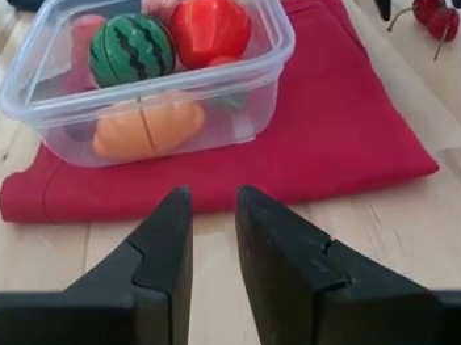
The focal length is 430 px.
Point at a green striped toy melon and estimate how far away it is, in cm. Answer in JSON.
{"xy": [133, 53], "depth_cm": 28.2}
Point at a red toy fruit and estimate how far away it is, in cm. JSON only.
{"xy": [430, 1], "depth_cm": 31.7}
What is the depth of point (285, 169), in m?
0.232
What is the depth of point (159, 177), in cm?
25.3
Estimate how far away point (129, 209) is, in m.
0.241
